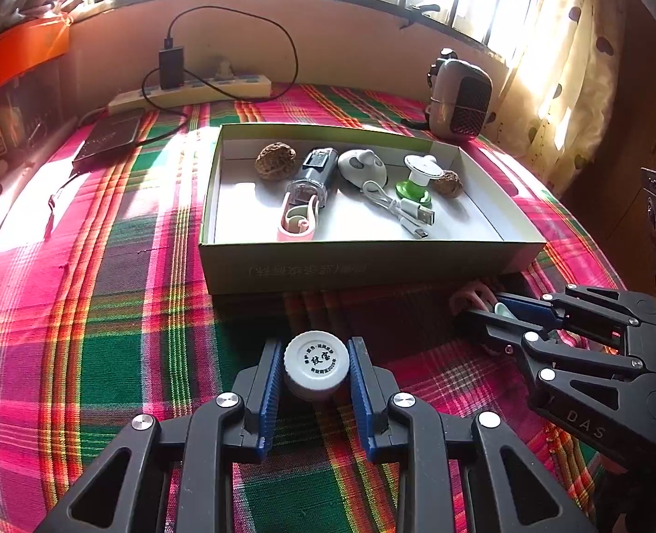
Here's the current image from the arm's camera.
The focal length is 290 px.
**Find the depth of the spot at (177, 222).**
About 0.170 metres

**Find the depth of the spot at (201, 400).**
About 0.104 metres

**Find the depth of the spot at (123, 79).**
About 0.332 metres

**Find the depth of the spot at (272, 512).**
About 0.078 metres

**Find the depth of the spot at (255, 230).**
About 0.174 metres

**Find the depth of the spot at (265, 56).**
About 0.418 metres

